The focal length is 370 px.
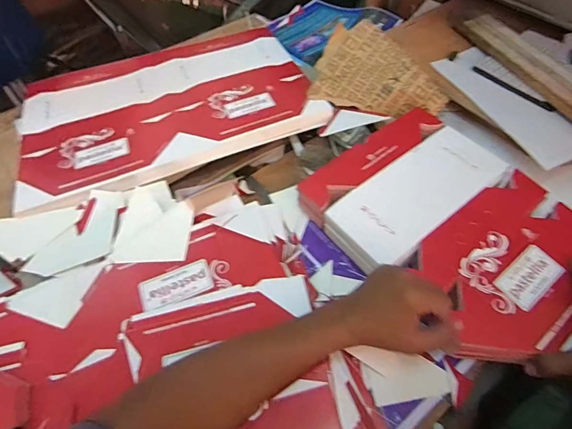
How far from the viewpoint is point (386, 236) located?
49.1 centimetres

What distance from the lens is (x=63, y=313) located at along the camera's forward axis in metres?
0.497

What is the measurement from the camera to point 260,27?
94.9cm

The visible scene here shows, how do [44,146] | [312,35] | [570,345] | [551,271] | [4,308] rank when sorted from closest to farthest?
1. [570,345]
2. [551,271]
3. [4,308]
4. [44,146]
5. [312,35]

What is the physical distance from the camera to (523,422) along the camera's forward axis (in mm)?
500

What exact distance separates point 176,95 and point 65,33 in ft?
4.362

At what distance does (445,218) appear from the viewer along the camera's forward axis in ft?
1.603

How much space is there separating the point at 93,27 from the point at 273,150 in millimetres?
1534

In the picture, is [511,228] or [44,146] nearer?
[511,228]

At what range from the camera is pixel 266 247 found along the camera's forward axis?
0.530 meters

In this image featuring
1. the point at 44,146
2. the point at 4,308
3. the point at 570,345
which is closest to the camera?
the point at 570,345

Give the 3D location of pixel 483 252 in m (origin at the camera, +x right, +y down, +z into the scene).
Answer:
(0.256, 0.049, 0.460)

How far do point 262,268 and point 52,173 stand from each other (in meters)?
0.418

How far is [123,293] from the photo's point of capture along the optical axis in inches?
19.75

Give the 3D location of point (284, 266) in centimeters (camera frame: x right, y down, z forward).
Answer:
(-0.1, 7.0, 50.3)

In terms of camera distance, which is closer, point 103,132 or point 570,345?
point 570,345

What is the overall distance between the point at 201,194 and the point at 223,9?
2.235 feet

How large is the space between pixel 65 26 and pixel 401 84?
1.642 m

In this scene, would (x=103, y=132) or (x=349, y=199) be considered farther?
(x=103, y=132)

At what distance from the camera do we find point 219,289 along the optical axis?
49.4cm

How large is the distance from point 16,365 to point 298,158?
0.471 metres

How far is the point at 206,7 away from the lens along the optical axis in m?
1.027

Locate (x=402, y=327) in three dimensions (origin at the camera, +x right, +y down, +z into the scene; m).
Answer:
(0.118, 0.115, 0.368)
